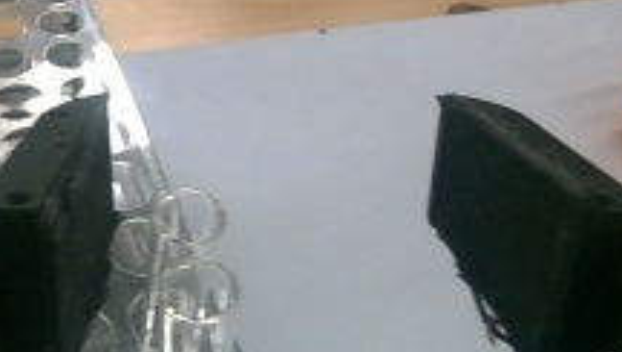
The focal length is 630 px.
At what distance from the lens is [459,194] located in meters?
0.103

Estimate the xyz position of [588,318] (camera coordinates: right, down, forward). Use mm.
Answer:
(33, 17, 82)

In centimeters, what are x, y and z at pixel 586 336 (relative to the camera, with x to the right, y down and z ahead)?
(3.3, 1.9, 8.3)

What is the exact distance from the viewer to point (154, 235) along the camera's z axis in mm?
174

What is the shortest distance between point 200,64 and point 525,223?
290 millimetres

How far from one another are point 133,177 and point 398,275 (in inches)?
5.29

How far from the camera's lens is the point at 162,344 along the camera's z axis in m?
0.151

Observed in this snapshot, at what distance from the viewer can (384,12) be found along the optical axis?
1.560 feet

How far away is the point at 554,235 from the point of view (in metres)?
0.080

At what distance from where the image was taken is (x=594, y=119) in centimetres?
38.8

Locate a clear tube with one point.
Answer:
(200, 330)

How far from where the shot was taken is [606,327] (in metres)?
0.083

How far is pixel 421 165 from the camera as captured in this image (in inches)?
13.01

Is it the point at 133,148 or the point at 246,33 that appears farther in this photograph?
the point at 246,33

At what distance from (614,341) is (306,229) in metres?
0.206

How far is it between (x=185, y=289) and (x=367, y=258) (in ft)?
0.419

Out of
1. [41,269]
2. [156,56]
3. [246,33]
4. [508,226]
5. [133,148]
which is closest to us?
[41,269]

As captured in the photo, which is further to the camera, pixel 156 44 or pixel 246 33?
pixel 246 33
